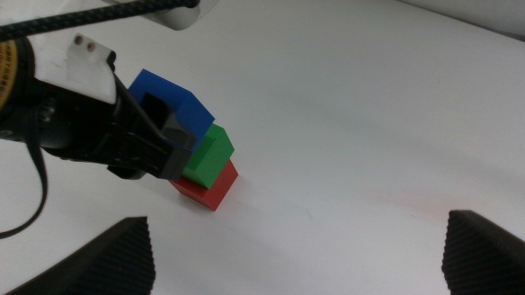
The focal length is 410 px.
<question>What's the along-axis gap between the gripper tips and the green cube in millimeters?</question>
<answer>approx. 266 mm</answer>
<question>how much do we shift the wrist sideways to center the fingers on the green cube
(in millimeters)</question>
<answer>80 mm left</answer>
